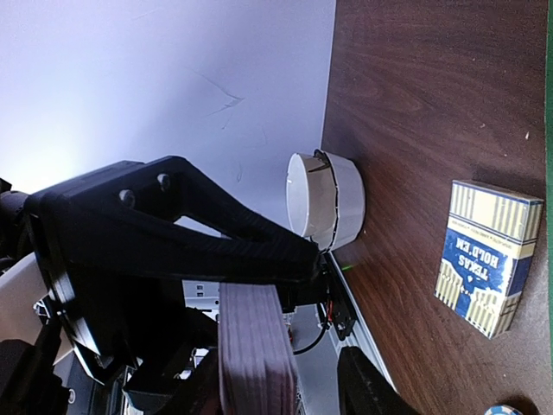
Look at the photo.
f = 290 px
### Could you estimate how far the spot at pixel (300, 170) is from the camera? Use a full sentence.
In this image, the depth of the spot at pixel (300, 170) is roughly 37.7 cm.

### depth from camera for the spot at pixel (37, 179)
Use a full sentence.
From where the picture was taken, the spot at pixel (37, 179) is about 50.4 cm away.

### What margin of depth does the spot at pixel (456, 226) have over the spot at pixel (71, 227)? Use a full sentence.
Seen from the camera, the spot at pixel (456, 226) lies further off than the spot at pixel (71, 227) by about 10.5 cm.

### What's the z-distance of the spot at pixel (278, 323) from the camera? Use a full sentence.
The distance between the camera and the spot at pixel (278, 323) comes out to 6.8 cm.

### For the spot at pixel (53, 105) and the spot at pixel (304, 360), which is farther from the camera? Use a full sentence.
Of the pair the spot at pixel (53, 105) and the spot at pixel (304, 360), the one farther out is the spot at pixel (304, 360).

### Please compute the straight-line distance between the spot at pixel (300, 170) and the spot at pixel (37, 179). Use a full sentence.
The segment joining the spot at pixel (300, 170) and the spot at pixel (37, 179) has a length of 59.0 cm.

